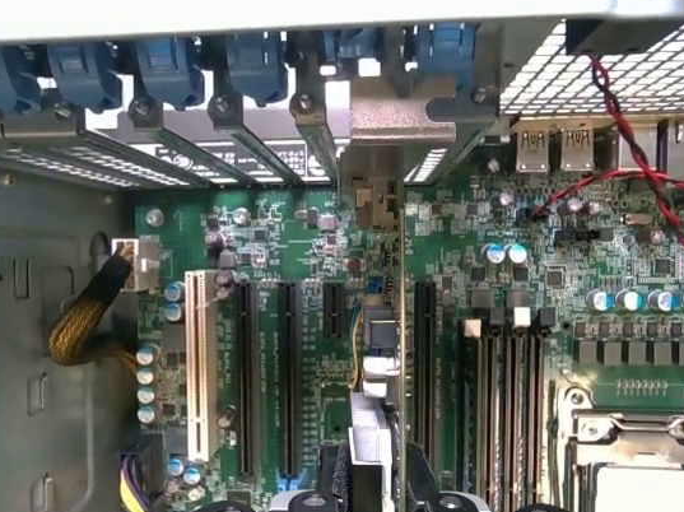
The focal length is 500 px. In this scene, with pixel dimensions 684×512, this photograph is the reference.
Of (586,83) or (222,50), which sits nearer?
(222,50)

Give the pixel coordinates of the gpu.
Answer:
(381, 331)

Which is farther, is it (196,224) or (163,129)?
(196,224)

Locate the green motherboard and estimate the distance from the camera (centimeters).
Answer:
[296,241], 23.2 centimeters

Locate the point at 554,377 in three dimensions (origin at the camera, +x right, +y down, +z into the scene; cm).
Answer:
(9.5, 5.5, 22.4)

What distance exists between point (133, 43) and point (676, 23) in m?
0.109

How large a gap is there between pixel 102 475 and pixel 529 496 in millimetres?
192

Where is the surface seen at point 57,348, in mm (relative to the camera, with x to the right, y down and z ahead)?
(-98, 32, 169)

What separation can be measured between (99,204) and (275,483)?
0.152 meters

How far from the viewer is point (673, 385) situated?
22.0 centimetres

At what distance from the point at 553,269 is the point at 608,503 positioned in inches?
4.13

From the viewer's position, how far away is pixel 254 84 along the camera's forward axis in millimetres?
112

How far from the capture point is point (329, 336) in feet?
0.729

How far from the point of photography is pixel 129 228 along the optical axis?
243mm

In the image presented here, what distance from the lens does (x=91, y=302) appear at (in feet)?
0.562

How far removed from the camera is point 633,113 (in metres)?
0.186

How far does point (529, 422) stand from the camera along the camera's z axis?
0.221 metres

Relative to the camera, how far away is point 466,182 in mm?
227

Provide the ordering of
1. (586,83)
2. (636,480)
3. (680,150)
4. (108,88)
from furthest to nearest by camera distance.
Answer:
1. (636,480)
2. (680,150)
3. (586,83)
4. (108,88)
